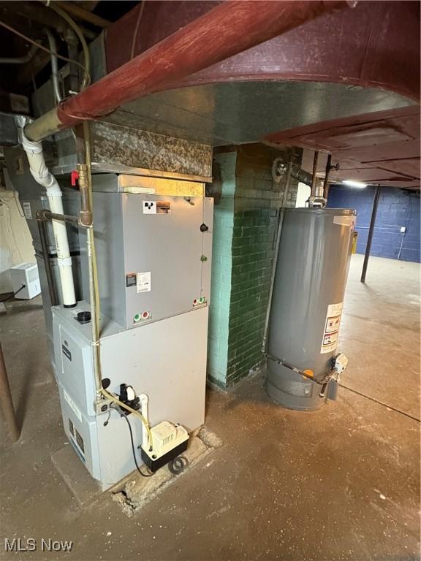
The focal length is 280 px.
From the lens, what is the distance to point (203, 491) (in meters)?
1.58

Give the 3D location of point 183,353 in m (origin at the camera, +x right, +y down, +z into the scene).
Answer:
(-0.17, 0.46, 1.71)

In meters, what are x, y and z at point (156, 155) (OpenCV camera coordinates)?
(-0.27, -0.63, 1.39)

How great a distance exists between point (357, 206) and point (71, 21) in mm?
10405

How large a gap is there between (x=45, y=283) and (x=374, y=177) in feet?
15.0

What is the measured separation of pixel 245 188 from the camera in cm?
207

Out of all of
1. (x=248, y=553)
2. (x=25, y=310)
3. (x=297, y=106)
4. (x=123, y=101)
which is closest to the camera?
(x=123, y=101)

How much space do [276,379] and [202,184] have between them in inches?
66.2

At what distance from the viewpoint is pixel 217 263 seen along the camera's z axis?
7.23 feet

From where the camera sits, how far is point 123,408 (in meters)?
1.42

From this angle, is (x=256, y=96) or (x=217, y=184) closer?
(x=256, y=96)

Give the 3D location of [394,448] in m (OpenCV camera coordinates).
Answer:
(1.29, 1.19, 1.94)

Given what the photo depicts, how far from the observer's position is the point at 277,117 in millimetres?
1140

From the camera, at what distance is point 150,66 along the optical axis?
2.13ft

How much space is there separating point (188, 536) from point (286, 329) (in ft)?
4.59

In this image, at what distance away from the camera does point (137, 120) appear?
1195mm

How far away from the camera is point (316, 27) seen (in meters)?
0.72

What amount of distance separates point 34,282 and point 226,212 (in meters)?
4.00

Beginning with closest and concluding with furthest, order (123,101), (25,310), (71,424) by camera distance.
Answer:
1. (123,101)
2. (71,424)
3. (25,310)

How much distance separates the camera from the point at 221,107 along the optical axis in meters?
1.03

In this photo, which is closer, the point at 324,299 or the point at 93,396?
the point at 93,396

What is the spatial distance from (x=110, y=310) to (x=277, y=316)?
1.34 m

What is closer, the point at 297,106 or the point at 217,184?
the point at 297,106
